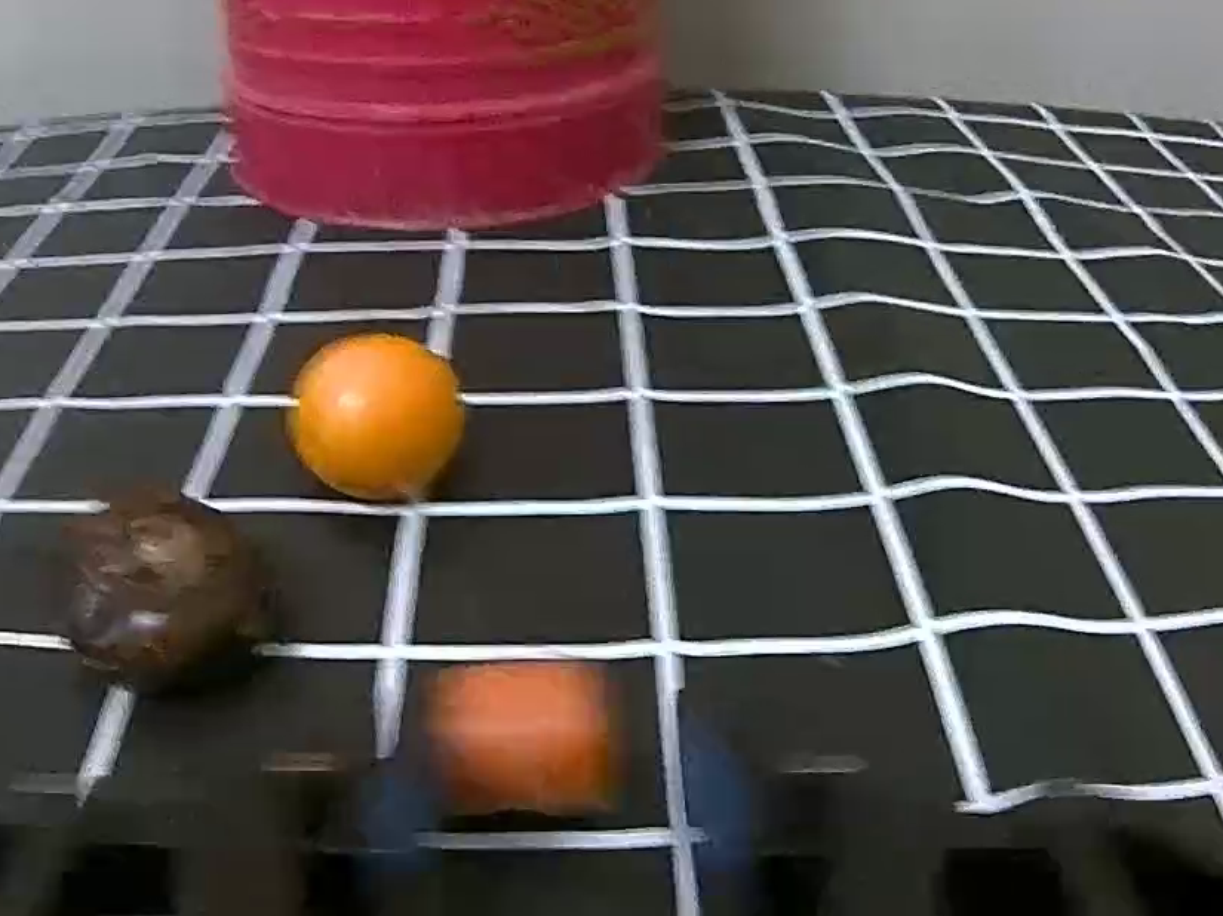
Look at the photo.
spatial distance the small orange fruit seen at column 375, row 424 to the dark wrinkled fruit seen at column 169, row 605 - 5 cm
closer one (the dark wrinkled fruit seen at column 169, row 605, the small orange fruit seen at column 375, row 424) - The dark wrinkled fruit
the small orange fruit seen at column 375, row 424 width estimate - 3 cm
